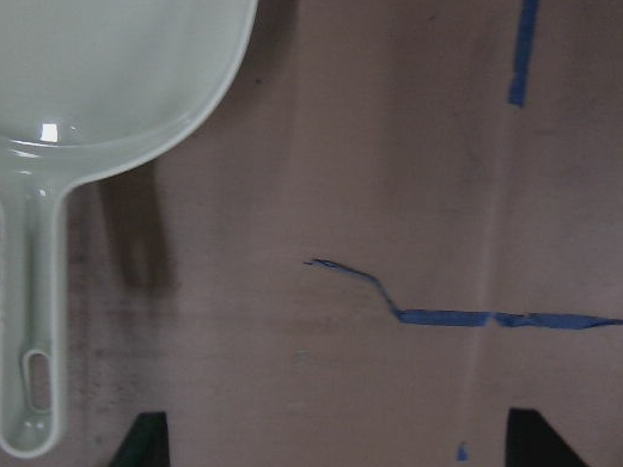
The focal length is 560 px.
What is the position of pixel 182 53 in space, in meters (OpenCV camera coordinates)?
(-0.073, -0.102, 0.310)

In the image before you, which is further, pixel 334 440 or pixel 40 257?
pixel 334 440

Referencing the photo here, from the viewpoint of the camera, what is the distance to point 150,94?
0.31 meters

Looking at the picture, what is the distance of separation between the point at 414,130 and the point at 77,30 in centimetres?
20.1

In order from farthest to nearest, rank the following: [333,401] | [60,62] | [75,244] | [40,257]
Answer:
[333,401], [75,244], [60,62], [40,257]

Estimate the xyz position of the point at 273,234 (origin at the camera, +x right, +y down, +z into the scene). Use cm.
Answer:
(-2.3, 0.1, 33.9)

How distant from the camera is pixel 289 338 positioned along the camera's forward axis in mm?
354

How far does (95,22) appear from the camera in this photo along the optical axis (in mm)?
304

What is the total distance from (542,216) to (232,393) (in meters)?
0.23

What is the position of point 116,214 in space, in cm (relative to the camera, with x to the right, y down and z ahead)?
(-11.7, -1.1, 32.9)

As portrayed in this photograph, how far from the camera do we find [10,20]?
0.983 feet

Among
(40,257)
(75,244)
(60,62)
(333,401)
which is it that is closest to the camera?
(40,257)

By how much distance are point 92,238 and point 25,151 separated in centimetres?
6.3

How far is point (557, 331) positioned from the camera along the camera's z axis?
366mm

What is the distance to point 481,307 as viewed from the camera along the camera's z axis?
1.179 feet

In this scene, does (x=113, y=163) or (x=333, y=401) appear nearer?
(x=113, y=163)

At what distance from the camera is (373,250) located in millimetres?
346

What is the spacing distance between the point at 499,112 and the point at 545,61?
0.04 metres

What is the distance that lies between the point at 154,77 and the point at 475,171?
197 mm

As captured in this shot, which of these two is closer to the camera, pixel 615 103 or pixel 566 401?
pixel 615 103

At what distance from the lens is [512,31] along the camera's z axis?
0.32 m

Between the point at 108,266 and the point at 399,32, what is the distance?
22.2cm

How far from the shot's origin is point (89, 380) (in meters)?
0.35
